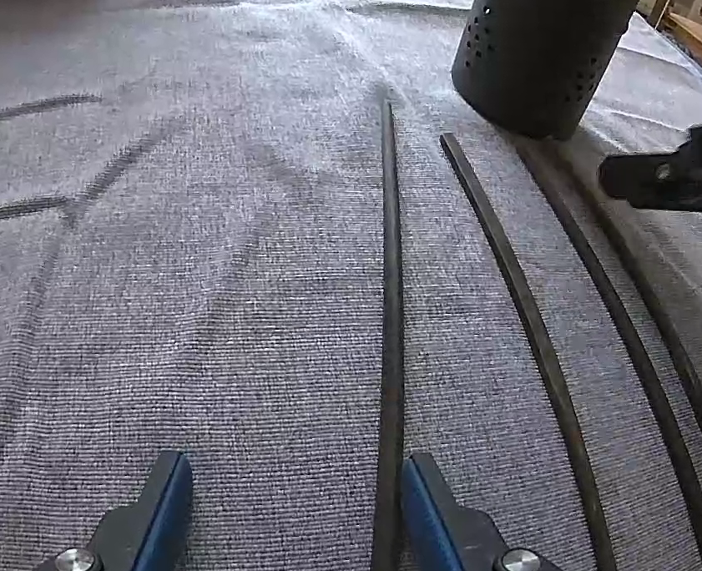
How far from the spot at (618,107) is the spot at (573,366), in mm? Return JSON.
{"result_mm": 225}
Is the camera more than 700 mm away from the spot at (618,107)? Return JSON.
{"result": false}
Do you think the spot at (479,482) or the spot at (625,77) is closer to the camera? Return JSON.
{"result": "spot at (479,482)"}
